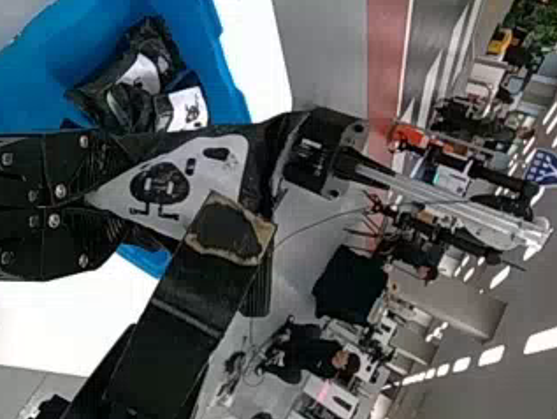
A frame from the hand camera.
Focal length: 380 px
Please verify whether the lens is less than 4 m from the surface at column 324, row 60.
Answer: yes
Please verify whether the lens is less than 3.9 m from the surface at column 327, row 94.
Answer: yes
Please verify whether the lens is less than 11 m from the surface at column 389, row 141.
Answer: yes
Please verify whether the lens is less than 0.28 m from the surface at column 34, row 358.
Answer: no
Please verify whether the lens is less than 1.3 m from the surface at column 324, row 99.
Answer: no
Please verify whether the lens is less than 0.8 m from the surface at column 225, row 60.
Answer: yes
